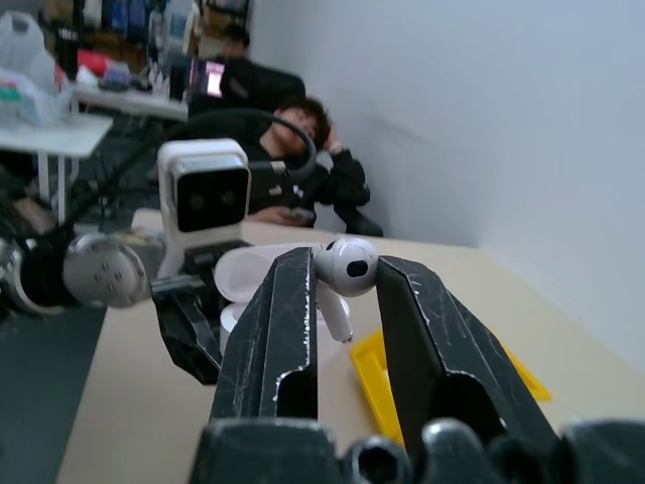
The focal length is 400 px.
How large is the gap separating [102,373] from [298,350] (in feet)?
1.267

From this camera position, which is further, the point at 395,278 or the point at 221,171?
the point at 221,171

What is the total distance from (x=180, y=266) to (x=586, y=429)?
21.5 centimetres

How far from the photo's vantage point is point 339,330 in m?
0.129

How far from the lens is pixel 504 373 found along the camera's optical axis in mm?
60

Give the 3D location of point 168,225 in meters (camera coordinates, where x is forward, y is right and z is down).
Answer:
(0.221, -0.083, -0.009)

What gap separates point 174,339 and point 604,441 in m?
0.164

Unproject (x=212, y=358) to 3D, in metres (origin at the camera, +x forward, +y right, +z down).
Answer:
(0.159, -0.042, 0.047)

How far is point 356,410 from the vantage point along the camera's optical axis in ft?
1.311

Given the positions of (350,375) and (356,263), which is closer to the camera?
(356,263)

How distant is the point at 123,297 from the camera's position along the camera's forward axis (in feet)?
0.973

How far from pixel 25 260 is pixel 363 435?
32.5 cm

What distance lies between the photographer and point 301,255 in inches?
3.47

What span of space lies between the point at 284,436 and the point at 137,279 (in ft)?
0.906

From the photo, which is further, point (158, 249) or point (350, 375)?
point (350, 375)

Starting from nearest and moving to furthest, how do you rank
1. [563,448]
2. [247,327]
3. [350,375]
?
[563,448] < [247,327] < [350,375]

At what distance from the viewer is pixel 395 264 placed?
8.8 centimetres

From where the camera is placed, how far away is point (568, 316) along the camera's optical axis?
718 mm

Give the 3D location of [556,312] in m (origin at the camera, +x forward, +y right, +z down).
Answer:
(0.730, 0.443, 0.132)

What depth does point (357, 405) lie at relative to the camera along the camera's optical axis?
40.7cm

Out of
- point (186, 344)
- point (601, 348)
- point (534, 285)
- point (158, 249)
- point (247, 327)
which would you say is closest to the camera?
point (247, 327)

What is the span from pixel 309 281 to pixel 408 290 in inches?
0.74

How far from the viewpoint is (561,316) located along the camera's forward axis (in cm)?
71.7
